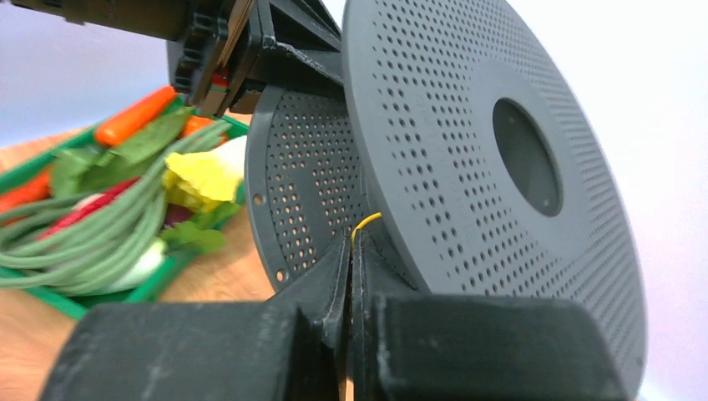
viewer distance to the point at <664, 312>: 46.8 cm
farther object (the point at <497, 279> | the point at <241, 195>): the point at <241, 195>
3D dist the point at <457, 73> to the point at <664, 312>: 54.0 cm
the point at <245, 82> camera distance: 15.6 cm
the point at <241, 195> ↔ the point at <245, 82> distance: 37.1 cm
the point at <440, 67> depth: 12.7 cm
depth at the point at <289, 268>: 13.6 cm
